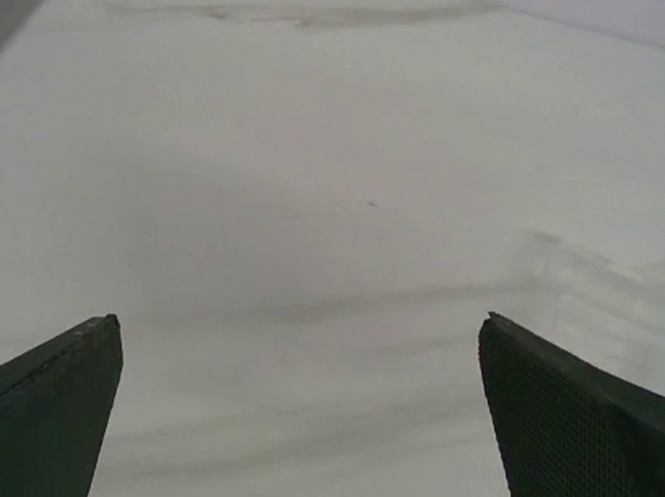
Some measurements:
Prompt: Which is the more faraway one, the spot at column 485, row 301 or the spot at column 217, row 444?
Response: spot at column 485, row 301

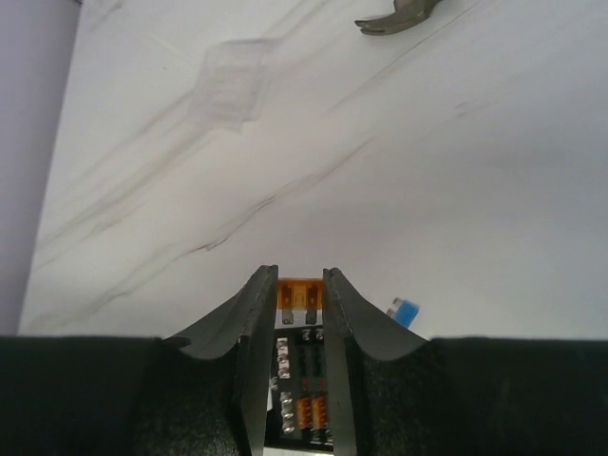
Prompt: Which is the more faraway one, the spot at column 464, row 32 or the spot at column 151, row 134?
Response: spot at column 151, row 134

